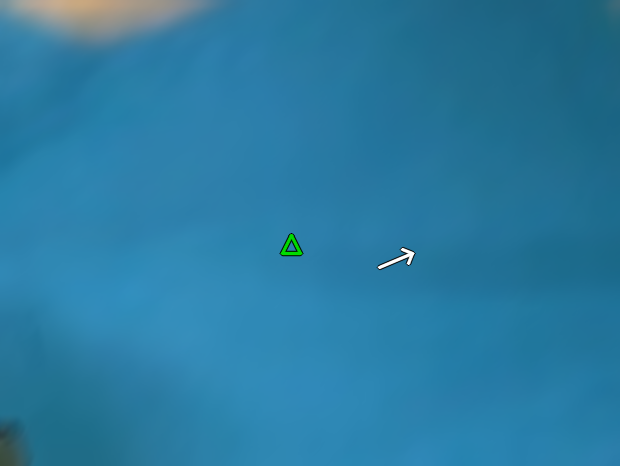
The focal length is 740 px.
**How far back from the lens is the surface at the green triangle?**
541 millimetres

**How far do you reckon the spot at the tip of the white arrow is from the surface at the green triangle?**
90 millimetres

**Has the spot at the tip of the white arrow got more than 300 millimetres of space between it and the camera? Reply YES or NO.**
YES

